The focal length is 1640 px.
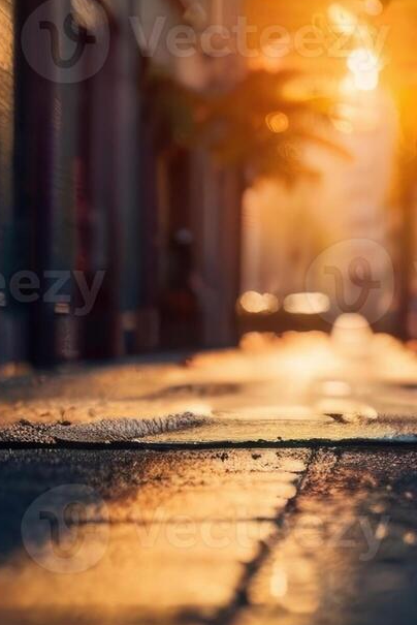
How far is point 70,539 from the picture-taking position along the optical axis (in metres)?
4.25

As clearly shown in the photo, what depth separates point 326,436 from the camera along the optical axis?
276 inches

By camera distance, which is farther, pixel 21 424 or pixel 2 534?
pixel 21 424

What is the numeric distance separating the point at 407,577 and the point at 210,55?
101 ft

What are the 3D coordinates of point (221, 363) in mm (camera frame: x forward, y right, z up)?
(21027, 165, -647)

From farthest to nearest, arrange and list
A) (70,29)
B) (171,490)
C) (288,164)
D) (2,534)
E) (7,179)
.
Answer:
(288,164), (70,29), (7,179), (171,490), (2,534)

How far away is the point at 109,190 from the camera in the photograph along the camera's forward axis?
70.5 feet

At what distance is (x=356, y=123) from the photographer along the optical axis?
3063cm

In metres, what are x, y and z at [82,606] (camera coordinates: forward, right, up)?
(3.41, -0.26, -0.61)

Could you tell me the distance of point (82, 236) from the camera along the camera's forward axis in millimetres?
20379

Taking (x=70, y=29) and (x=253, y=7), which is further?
(x=253, y=7)

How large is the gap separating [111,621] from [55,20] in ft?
46.6

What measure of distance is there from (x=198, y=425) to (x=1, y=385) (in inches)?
190

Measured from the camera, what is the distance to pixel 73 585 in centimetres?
364

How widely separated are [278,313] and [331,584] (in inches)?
1572

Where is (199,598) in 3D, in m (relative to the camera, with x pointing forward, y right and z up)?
(3.47, -0.02, -0.60)

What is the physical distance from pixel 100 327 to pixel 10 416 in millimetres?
12109

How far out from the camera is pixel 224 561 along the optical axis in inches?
154

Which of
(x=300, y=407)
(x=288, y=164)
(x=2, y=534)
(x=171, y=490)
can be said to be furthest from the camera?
(x=288, y=164)

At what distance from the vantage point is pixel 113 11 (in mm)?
21626

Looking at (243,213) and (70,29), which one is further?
(243,213)

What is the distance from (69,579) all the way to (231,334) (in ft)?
95.4

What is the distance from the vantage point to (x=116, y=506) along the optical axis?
4.84 meters
